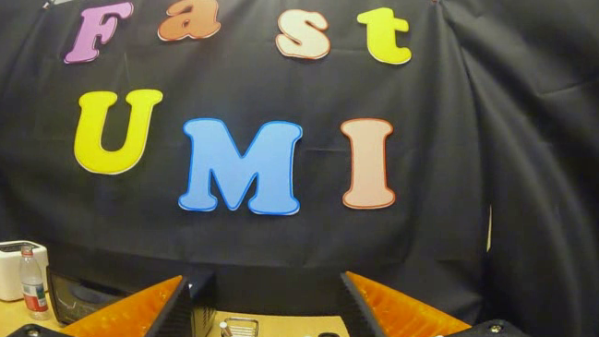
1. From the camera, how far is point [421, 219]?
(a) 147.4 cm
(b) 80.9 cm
(b)
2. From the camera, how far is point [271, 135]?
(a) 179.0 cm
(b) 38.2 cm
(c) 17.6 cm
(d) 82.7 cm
(d)
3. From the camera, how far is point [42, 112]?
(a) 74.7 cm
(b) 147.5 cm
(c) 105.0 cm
(a)
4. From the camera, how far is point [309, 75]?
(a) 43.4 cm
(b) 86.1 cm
(b)
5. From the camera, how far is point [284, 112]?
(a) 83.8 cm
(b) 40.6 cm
(a)
